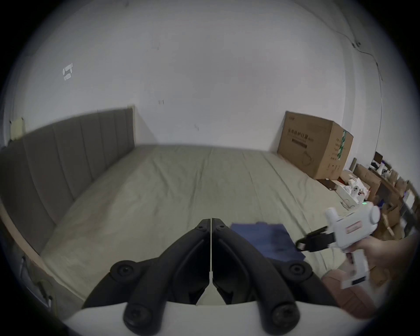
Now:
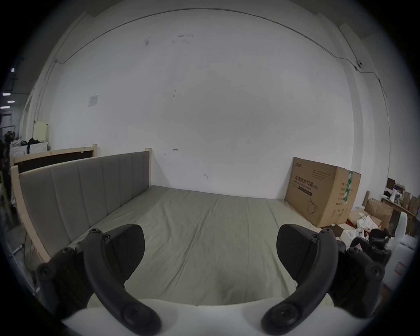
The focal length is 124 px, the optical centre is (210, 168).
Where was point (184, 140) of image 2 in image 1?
[171, 89]
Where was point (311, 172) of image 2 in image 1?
[305, 125]
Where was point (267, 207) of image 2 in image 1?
[263, 156]
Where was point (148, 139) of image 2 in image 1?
[130, 93]
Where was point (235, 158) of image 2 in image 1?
[228, 105]
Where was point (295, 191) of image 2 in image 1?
[289, 143]
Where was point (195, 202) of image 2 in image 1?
[188, 154]
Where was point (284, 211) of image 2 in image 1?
[280, 161]
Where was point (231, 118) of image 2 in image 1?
[223, 64]
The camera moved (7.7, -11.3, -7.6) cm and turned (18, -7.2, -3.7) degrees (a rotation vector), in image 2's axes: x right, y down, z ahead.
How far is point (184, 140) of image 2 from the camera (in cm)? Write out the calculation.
Same point in image 1: (171, 89)
Lens distortion: too large to triangulate
Estimated depth ≈ 117.9 cm
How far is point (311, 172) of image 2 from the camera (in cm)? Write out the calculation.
Same point in image 1: (305, 125)
Lens distortion: too large to triangulate
Estimated depth ≈ 100.4 cm
